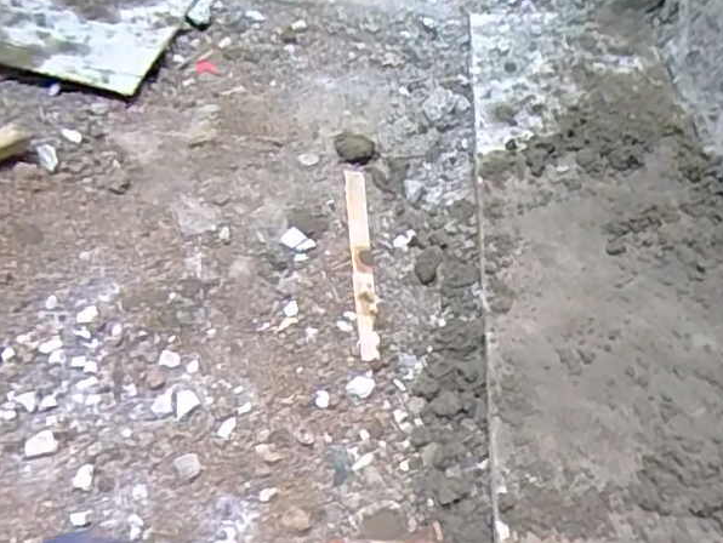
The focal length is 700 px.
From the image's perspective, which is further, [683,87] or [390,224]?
[683,87]

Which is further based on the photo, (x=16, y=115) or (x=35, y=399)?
(x=16, y=115)

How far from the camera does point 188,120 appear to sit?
106.5cm

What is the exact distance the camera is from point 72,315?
0.81 m

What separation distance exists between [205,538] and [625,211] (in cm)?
63.1

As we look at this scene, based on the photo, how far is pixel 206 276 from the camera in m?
0.86

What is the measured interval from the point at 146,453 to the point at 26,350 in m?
0.19

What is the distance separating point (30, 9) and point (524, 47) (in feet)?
2.64

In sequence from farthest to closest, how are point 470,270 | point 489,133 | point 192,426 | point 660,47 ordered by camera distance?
1. point 660,47
2. point 489,133
3. point 470,270
4. point 192,426

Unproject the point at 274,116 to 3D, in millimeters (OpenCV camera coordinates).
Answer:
(-135, -240, 1090)

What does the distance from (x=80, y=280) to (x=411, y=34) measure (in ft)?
2.40

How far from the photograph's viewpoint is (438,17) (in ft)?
4.20

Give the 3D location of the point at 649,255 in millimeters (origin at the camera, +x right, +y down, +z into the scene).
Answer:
(350, -20, 852)

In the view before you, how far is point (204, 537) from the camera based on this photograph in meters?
0.68

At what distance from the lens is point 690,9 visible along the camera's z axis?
3.693 ft

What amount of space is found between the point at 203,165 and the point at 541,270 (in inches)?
19.21

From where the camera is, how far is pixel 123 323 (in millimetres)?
814

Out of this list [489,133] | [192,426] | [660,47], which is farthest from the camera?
[660,47]

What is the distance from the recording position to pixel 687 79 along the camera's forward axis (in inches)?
43.25

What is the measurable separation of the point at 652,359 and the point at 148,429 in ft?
1.77

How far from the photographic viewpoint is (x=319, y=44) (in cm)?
121.9

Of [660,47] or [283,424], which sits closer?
[283,424]

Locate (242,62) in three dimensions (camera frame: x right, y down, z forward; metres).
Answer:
(-0.200, -0.350, 1.174)
